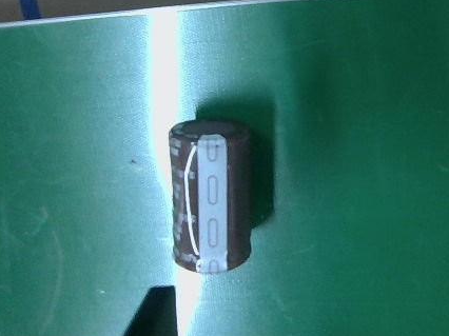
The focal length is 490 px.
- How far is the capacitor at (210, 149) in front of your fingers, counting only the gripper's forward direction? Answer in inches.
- roughly 0.5 inches
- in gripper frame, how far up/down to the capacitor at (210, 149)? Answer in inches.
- up by 1.8 inches
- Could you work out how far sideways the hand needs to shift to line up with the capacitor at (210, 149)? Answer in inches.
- left by 1.5 inches
